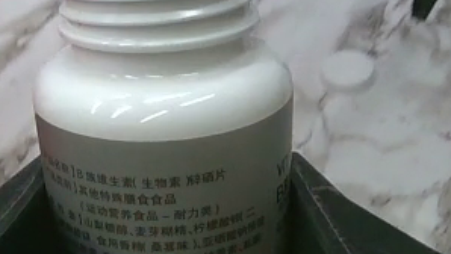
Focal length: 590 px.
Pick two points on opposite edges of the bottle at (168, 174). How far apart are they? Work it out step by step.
Real size ≈ 4.5 cm
Edges: (44, 174), (288, 174)
Apparent size = 288 − 44 = 244 px
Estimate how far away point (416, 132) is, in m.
0.402
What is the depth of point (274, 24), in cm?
51.3
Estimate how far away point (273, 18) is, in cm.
52.0
